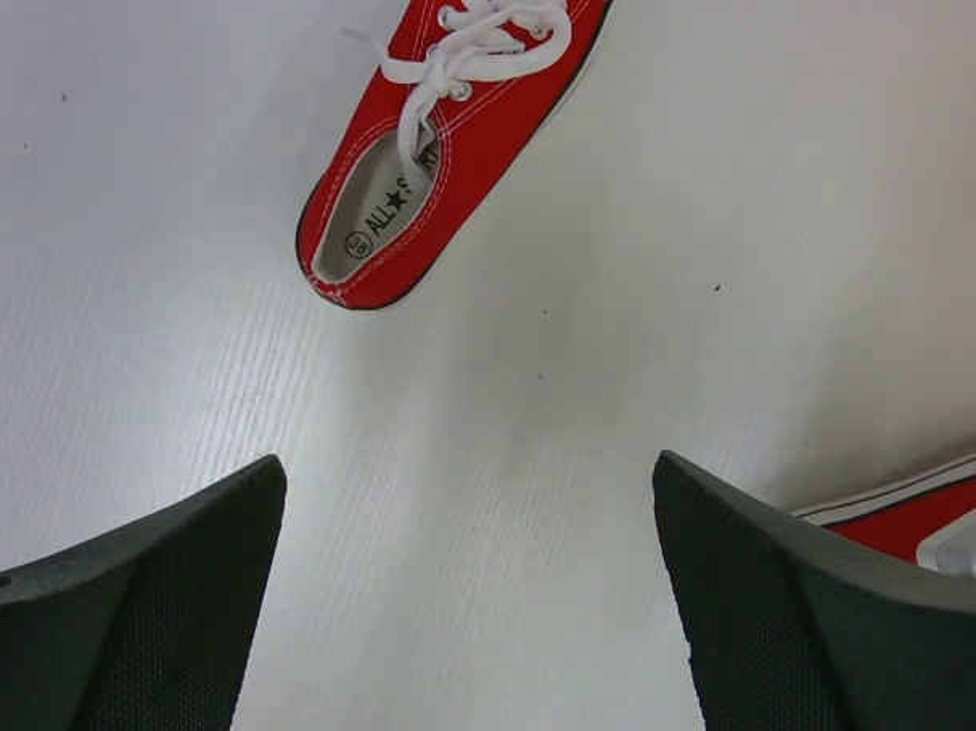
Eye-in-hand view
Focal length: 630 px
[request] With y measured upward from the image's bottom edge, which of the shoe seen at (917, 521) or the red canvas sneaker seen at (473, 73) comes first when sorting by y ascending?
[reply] the shoe
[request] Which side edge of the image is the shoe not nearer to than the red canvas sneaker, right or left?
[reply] left
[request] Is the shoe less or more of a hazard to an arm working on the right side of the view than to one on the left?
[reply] more
